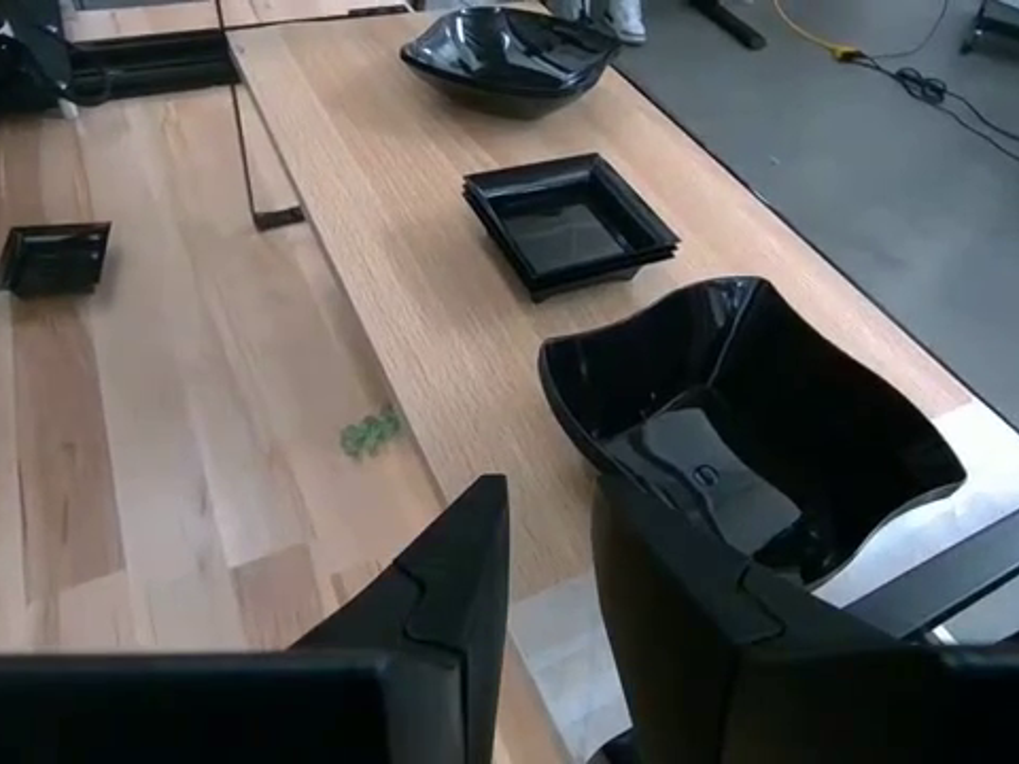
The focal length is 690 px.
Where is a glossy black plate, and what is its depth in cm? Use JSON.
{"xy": [714, 404], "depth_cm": 22.2}
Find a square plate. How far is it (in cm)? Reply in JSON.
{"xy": [576, 230], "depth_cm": 26.9}
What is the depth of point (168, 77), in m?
0.599
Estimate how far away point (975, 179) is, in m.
2.310
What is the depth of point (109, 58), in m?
0.599
